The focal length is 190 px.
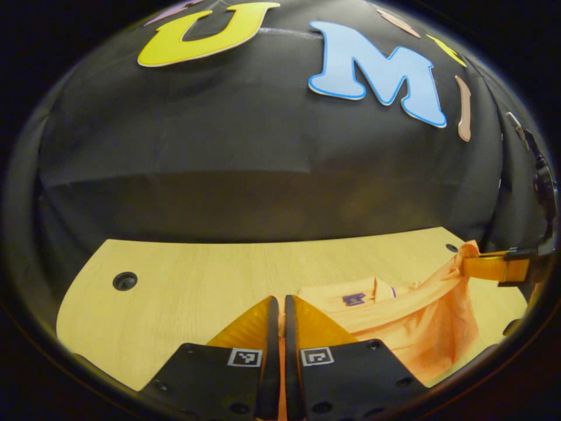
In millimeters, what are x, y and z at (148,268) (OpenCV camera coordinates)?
(-261, 128, 286)

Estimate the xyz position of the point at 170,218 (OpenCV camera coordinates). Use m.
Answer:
(-0.240, 0.019, 0.357)

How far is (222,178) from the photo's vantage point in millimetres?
343

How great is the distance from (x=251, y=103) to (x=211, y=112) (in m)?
0.079

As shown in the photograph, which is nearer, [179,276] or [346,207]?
[179,276]

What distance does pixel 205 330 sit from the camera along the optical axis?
196 mm

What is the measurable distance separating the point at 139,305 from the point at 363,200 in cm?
52.4

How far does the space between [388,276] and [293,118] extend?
413mm

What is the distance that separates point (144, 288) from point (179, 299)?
0.259 feet

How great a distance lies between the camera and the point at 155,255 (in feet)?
1.070

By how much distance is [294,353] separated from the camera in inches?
2.34

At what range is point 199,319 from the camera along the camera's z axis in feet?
0.693

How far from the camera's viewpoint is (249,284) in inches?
11.74

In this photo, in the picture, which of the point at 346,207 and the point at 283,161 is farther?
the point at 346,207

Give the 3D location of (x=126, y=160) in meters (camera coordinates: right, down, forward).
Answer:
(-0.326, -0.124, 0.283)

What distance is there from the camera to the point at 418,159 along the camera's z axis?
1.271 feet

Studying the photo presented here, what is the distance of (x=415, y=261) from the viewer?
0.368m

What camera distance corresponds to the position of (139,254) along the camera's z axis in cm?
31.8

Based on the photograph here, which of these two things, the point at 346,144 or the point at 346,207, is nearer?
the point at 346,144

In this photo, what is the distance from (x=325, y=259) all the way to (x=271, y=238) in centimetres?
13.3

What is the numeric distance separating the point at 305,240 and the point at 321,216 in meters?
0.077
